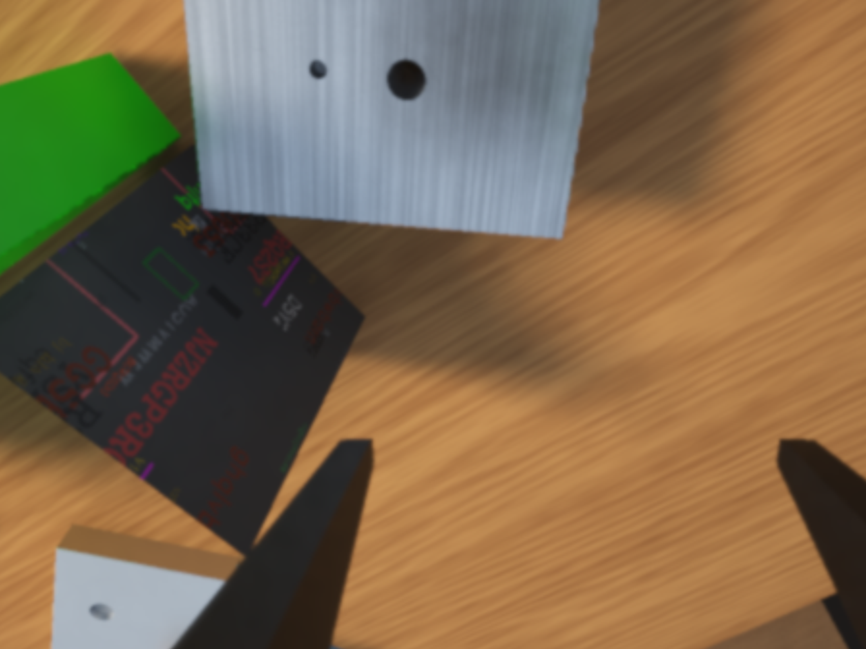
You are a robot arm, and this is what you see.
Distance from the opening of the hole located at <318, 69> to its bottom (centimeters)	0.9cm
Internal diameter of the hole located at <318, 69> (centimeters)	0.5cm
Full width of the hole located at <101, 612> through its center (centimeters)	1.2cm
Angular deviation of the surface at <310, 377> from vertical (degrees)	12°
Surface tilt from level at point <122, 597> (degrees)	1°
